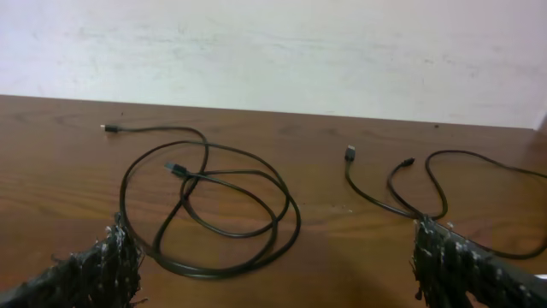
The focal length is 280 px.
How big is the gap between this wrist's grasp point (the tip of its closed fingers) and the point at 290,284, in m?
0.192

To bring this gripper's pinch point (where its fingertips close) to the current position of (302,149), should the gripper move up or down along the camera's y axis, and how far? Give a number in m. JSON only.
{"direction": "up", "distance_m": 0.041}

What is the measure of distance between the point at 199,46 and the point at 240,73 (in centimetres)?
9.5

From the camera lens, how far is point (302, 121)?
1.895ft

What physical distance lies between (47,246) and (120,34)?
424mm

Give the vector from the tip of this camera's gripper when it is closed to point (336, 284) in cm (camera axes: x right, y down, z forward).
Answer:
(6.3, 9.2, 17.0)

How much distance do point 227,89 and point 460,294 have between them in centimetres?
57.2

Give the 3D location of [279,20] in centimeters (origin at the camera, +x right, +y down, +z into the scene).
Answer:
(1.5, -25.1, 52.3)

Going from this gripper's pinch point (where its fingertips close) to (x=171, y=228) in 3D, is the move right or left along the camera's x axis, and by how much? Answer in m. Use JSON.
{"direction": "left", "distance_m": 0.114}

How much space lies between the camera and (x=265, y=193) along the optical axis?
37.5 cm

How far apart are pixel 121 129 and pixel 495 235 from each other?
23.43 inches

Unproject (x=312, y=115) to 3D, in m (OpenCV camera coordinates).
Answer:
(0.090, -0.082, 0.606)

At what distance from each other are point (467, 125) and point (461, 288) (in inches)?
25.94

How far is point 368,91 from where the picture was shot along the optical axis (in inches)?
23.21

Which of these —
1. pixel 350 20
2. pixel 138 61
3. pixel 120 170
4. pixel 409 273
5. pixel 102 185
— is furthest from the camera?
pixel 138 61

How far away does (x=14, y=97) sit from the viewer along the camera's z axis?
2.037 ft

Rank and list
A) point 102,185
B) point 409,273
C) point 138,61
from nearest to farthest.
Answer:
point 409,273 < point 102,185 < point 138,61

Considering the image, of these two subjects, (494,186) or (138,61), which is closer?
(494,186)

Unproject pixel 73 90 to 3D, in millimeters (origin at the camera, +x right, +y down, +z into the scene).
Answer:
(-436, -138, 608)

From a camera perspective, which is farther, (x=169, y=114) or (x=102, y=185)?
(x=169, y=114)

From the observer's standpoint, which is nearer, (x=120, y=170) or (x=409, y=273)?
(x=409, y=273)

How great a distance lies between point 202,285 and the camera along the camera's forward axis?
0.850ft

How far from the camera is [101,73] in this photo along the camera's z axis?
1.923ft

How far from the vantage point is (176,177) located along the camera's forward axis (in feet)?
1.307

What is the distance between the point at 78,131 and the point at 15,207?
201 millimetres

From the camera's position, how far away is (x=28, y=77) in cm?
59.6

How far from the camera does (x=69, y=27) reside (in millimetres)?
540
